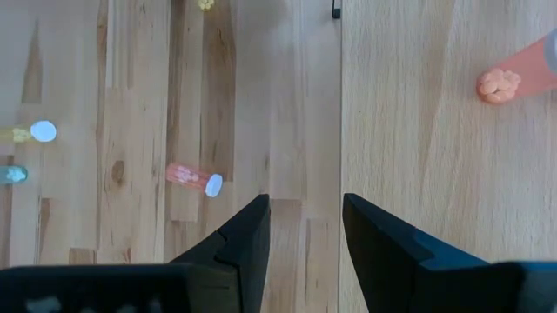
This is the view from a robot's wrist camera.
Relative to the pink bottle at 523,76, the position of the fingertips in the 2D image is lower.
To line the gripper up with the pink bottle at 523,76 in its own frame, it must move 4.4 centimeters up.
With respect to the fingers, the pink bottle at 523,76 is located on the right.
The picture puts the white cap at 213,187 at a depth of 32.6 centimeters.
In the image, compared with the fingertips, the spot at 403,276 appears lower.
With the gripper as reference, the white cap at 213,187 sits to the left.
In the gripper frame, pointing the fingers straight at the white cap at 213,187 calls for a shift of 9.2 centimeters left and 9.2 centimeters down.
